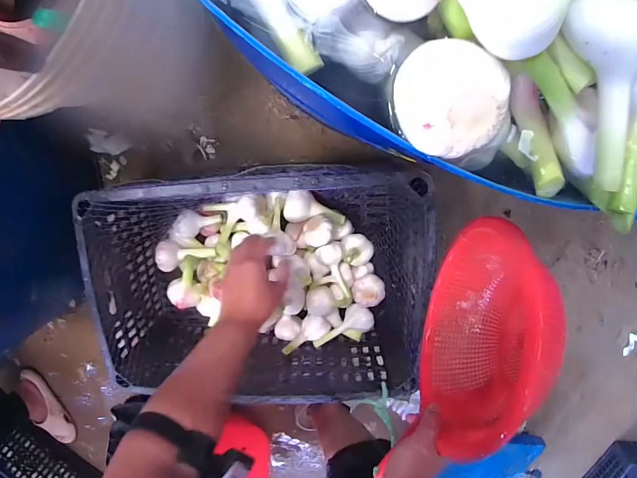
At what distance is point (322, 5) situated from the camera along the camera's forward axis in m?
0.158

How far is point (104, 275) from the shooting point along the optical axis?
0.471 meters

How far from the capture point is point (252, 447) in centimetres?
69.8

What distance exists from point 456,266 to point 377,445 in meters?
0.351

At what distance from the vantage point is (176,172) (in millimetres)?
641

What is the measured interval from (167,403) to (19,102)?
0.305 meters

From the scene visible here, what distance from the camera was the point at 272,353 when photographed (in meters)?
0.589

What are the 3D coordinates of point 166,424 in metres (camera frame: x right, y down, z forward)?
(-0.124, 0.166, 0.289)

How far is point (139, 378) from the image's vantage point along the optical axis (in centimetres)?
49.2

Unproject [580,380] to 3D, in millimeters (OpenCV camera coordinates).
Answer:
(739, 405, 835)

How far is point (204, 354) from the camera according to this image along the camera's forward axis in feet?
1.224

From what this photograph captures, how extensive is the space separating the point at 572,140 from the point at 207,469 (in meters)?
0.361

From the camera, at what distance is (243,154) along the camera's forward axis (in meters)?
0.645

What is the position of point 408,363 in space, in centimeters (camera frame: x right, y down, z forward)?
(13.0, 17.5, 51.4)

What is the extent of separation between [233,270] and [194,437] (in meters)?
0.212

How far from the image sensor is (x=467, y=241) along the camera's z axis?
1.196 feet
